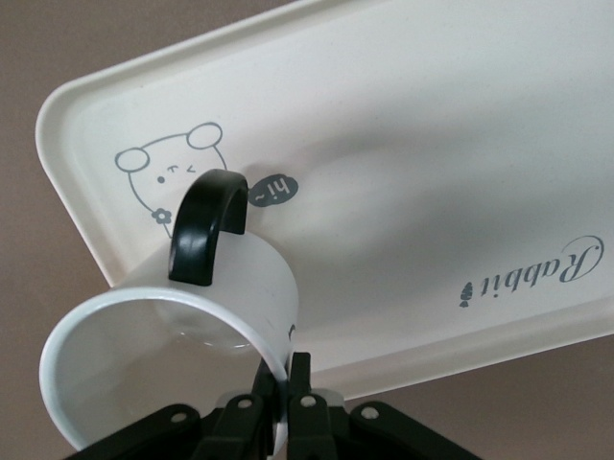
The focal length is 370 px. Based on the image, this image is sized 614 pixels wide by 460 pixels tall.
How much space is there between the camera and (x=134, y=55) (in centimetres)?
17.8

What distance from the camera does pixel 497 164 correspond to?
0.642 feet

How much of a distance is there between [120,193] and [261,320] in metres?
0.121

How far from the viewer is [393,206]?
20.4 centimetres

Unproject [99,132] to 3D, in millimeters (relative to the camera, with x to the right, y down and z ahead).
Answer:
(-108, -52, 189)

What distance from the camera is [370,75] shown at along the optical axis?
0.592 feet

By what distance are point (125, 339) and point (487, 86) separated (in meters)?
0.212

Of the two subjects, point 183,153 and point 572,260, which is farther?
point 572,260

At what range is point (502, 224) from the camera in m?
0.208

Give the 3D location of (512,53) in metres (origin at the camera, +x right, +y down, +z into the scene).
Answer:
(0.097, -0.087, 0.177)

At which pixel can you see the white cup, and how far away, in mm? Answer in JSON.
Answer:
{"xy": [241, 287], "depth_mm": 140}

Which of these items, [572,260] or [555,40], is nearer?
[555,40]

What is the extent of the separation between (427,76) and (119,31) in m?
0.149

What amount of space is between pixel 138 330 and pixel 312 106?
0.140 meters

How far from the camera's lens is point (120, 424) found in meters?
0.158

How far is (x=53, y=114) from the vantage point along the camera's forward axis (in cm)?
18.1

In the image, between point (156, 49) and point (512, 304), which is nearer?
point (156, 49)

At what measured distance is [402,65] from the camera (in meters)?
0.179

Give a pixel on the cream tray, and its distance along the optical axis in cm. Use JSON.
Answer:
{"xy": [413, 172], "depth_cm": 19.7}
